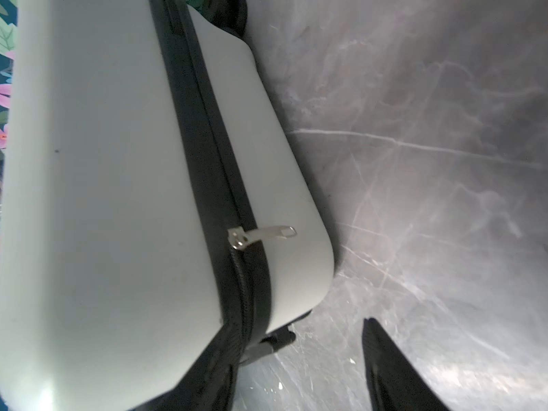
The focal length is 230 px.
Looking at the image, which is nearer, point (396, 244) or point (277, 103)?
point (396, 244)

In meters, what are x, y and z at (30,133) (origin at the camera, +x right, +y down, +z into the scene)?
(-0.118, -0.033, 0.126)

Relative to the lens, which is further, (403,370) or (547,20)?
(547,20)

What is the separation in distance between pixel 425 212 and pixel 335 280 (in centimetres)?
10.8

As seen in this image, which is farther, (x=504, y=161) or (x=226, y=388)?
(x=504, y=161)

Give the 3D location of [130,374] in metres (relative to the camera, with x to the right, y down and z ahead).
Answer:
(-0.064, 0.072, 0.115)

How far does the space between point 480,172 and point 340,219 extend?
11.0cm

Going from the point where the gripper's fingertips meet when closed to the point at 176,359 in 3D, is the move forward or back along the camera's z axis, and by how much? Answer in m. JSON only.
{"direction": "forward", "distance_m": 0.029}

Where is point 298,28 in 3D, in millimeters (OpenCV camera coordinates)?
(27, -174, 234)

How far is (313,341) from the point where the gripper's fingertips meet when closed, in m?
0.196

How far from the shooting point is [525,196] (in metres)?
0.101

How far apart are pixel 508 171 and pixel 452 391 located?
135mm

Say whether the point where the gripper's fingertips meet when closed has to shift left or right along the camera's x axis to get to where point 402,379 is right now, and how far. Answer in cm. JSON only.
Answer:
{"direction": "right", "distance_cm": 2.6}

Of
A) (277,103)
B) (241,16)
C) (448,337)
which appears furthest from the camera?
(241,16)

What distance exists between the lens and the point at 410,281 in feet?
0.514

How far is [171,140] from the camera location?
6.09 inches

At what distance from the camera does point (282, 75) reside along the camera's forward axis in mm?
265

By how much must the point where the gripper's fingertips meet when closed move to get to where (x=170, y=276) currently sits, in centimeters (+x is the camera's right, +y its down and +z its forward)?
(-6.3, -1.2, 3.4)

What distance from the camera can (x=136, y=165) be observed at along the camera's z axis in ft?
0.458

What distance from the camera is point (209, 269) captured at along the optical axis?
0.139 meters

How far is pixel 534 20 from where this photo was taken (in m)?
0.092

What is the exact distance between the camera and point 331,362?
0.784 feet

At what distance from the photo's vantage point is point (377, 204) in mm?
173

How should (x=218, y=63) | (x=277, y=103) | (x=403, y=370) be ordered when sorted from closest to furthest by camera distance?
(x=403, y=370) → (x=218, y=63) → (x=277, y=103)

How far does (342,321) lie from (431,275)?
0.103 metres

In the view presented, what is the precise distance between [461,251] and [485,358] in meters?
0.058

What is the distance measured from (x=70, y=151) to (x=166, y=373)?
0.376ft
